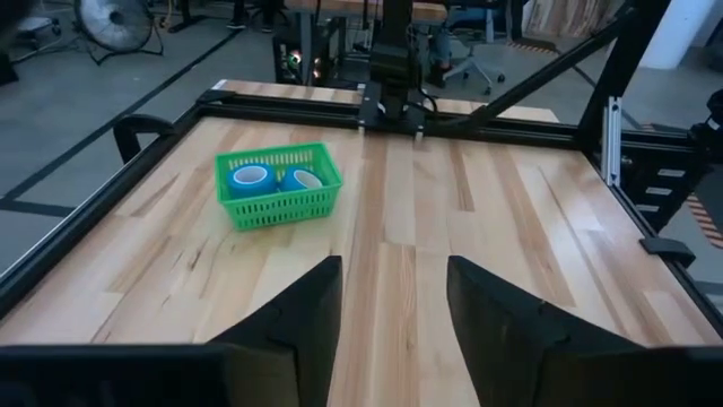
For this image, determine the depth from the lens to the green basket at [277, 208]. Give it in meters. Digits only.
0.454
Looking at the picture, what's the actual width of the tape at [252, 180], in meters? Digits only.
0.058
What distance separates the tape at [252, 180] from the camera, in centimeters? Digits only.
47.9
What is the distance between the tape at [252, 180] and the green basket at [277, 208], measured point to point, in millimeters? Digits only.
59
